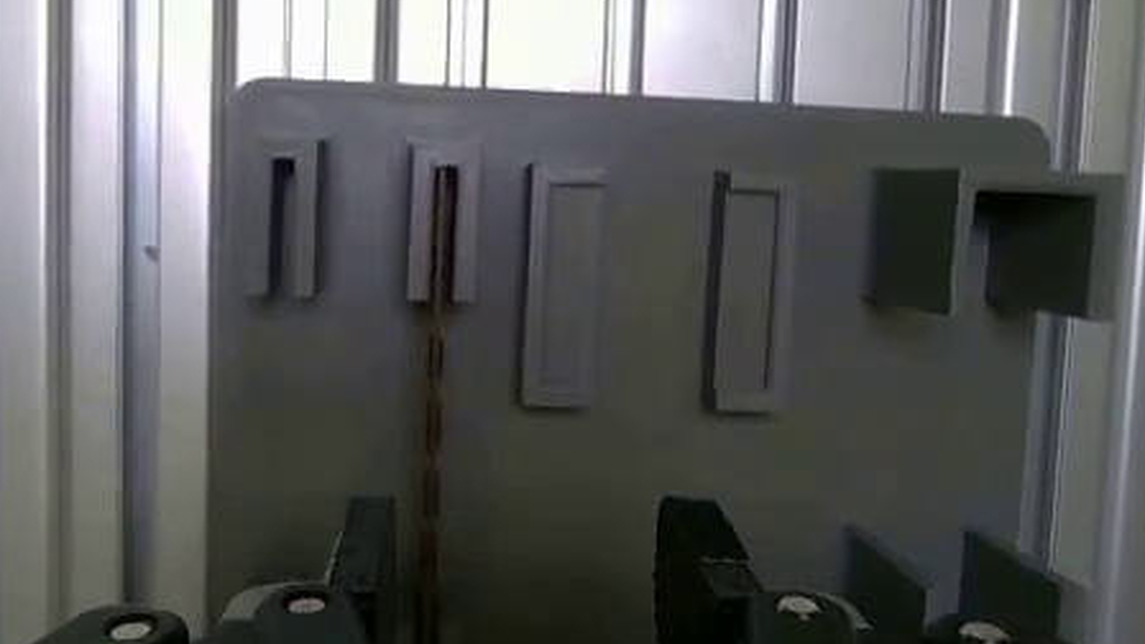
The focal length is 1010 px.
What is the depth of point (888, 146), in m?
0.250
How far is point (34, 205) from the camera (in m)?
0.246
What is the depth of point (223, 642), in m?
0.109
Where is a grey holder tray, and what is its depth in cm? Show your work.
Pixel: (722, 302)
Edges: (217, 426), (1021, 464)
Size in pixels = √((1021 − 217)² + (464 − 426)²) = 805 px
Physical size ≈ 20.6 cm
Depth = focal length × physical size ÷ size in pixels = 1010 × 20.6 ÷ 805 = 25.8 cm
